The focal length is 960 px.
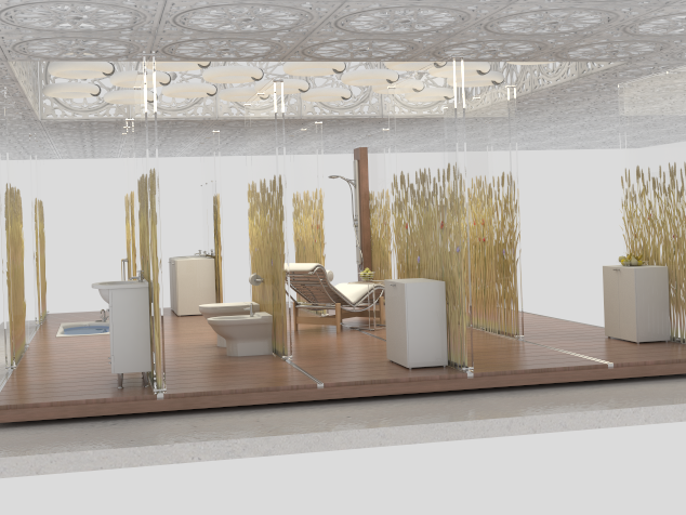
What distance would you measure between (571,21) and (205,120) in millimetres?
7192

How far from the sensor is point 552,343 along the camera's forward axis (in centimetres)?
957

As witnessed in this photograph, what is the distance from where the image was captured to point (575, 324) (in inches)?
441

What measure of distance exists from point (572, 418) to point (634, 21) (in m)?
3.21

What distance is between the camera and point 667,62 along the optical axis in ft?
32.7

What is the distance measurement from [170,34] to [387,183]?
23.0ft

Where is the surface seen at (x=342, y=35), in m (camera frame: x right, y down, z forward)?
(0.00, -1.82, 7.81)

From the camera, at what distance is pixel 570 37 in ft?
27.4

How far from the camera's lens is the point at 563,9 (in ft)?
23.5

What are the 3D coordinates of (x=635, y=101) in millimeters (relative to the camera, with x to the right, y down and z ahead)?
(2962, -1588, 9833)

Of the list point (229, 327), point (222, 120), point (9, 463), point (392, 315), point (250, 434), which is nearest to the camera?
point (9, 463)

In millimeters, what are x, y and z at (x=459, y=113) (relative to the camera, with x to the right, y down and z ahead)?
(957, -1192, 7932)

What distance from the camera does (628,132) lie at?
10000mm

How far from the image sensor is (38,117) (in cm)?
1275

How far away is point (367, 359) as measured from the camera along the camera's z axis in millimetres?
8807

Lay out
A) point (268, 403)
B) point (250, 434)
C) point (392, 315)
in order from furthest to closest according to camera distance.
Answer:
point (392, 315) > point (268, 403) > point (250, 434)

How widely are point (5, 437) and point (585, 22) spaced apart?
214 inches

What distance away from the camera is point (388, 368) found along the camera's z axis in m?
8.26

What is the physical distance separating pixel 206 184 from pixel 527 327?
558cm

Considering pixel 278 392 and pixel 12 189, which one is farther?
pixel 12 189

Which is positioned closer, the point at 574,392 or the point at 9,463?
the point at 9,463

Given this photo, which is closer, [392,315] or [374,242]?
[392,315]

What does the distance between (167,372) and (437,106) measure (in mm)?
3281
